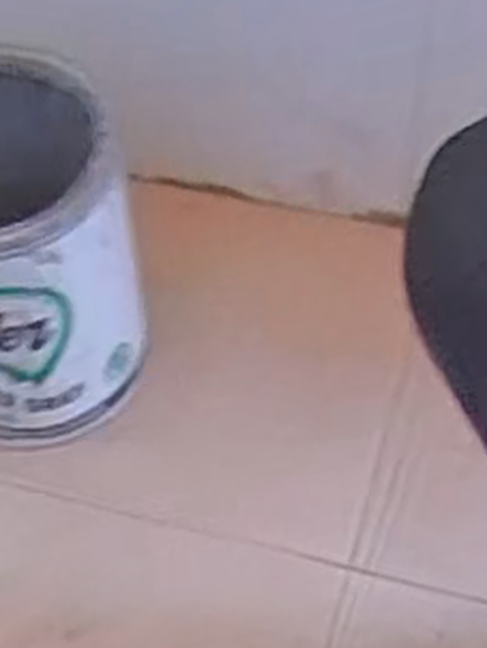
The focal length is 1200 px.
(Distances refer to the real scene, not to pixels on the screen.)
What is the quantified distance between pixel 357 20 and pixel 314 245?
7.42 inches

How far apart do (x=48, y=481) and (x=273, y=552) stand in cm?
16.4

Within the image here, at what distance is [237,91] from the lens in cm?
90.3

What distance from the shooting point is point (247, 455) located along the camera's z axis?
2.745 ft

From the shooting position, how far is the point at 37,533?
0.793 m

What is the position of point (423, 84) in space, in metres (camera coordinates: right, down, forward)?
(0.132, -0.174, 0.893)

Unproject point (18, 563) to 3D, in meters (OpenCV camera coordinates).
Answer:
(-0.148, 0.157, 0.780)

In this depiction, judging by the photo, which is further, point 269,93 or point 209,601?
point 269,93

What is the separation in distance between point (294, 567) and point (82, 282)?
229mm

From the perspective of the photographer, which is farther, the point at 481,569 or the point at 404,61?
the point at 404,61

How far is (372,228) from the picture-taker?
96.8 cm

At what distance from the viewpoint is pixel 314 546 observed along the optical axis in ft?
2.562

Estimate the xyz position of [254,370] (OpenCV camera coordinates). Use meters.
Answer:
(0.008, 0.036, 0.936)

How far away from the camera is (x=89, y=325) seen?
76.9cm

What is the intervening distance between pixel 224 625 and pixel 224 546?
5.6 centimetres

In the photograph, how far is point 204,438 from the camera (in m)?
0.864

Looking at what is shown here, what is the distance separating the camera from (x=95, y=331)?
77.8cm

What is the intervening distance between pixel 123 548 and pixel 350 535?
0.151 metres

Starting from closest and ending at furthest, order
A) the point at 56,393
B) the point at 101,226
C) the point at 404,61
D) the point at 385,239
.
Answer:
the point at 101,226, the point at 56,393, the point at 404,61, the point at 385,239

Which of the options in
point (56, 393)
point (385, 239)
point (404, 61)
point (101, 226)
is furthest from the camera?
point (385, 239)

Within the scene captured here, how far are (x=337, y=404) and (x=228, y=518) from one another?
0.126 m

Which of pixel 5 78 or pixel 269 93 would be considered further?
pixel 269 93

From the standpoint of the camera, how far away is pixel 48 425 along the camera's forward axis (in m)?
0.818
